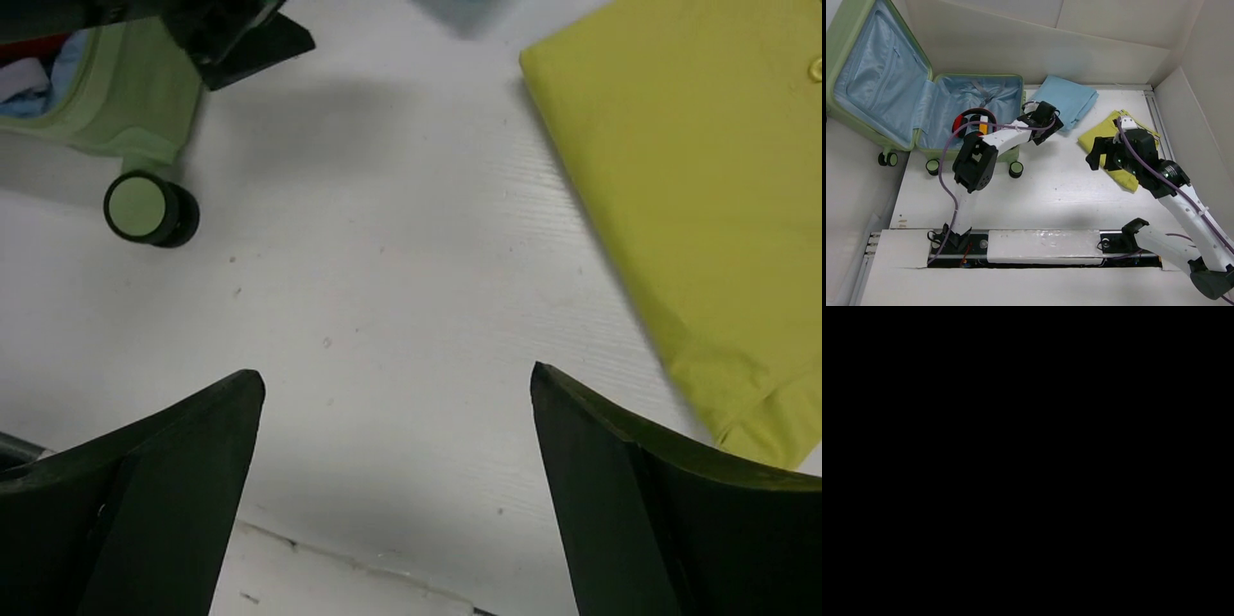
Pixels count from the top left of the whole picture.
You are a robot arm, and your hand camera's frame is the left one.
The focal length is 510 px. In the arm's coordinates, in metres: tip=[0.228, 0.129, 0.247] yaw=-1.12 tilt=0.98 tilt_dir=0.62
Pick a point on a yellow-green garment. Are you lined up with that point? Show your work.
Yellow-green garment: at (693, 167)
Where the gripper would land if lowered straight down: (484, 363)
Gap right in the picture ≈ 0.138 m
Gap up in the picture ≈ 0.121 m
Picture right, in the arm's axes = (cos(yaw), sin(yaw)) = (cos(-1.12), sin(-1.12)) = (0.436, -0.900)
Picture up, in the arm's axes = (-sin(yaw), cos(yaw)) = (0.900, 0.436)
Move = gap right · picture right + gap up · picture up = 0.138 · (0.436, -0.900) + 0.121 · (0.900, 0.436) = (0.169, -0.071) m
Goal = tip + move = (0.228, 0.129) + (0.169, -0.071) = (0.397, 0.058) m
Distance to move = √(0.169² + (-0.071)²) = 0.183 m
Lined up (within 0.02 m)? 0.183 ≥ 0.02, so no
